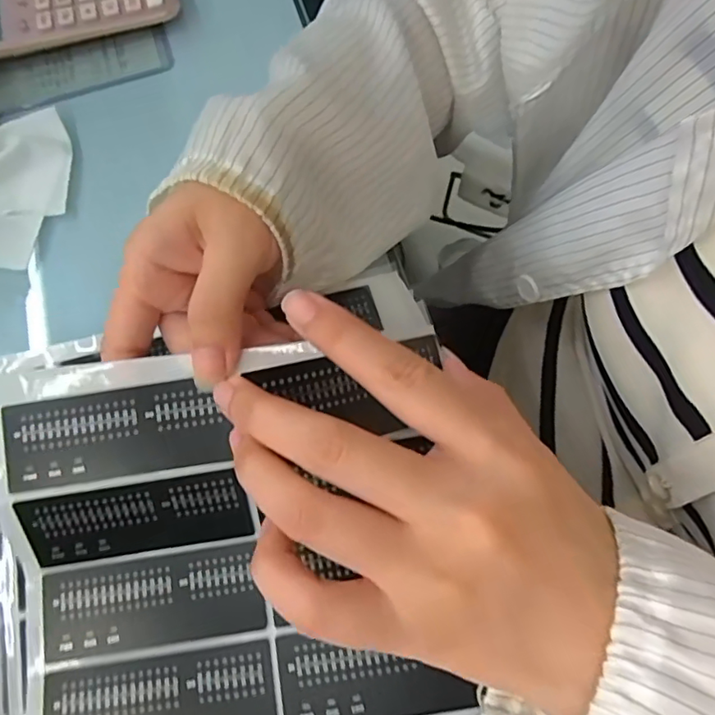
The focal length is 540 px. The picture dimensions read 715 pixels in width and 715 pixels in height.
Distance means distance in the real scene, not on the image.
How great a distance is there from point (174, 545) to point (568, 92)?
0.31 meters

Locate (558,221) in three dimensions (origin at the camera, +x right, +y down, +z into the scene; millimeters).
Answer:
(99, -68, 285)

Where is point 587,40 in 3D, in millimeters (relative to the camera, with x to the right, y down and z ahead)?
(110, -154, 279)

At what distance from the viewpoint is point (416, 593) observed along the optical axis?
0.493ft

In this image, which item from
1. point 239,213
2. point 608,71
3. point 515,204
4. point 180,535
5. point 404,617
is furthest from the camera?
point 515,204

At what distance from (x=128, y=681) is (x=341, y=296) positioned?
7.76 inches

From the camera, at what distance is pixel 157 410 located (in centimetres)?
21.4

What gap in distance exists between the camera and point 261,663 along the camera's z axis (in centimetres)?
21.6

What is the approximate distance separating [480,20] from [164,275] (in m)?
0.23

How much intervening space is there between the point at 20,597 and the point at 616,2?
1.238 feet

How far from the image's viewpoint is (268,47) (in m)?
0.56

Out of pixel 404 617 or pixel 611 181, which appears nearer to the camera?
pixel 404 617

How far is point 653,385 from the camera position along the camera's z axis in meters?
0.27

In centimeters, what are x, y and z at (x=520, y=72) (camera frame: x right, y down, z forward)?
(8.4, -15.0, 29.9)

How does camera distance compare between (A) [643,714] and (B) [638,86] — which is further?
(B) [638,86]

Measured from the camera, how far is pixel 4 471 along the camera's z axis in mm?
208

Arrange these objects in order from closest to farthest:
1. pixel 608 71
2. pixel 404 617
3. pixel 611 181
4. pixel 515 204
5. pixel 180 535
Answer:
1. pixel 404 617
2. pixel 180 535
3. pixel 611 181
4. pixel 608 71
5. pixel 515 204

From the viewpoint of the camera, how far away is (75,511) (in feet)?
0.70

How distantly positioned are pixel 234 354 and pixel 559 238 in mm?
175

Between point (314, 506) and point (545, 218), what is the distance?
0.21m

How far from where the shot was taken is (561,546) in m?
0.16

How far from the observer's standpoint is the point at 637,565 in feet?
0.57

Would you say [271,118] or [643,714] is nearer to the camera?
[643,714]
